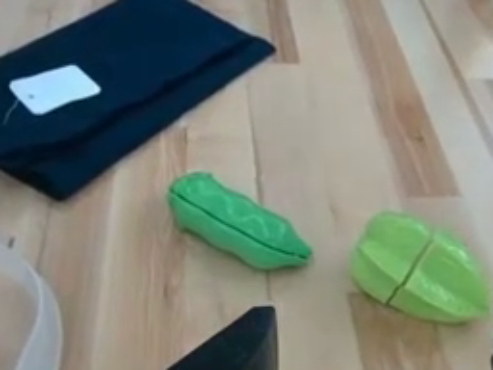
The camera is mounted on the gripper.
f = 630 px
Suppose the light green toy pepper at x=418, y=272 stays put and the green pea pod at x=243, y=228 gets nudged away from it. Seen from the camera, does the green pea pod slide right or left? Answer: left
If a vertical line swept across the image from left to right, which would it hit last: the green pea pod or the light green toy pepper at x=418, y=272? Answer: the light green toy pepper
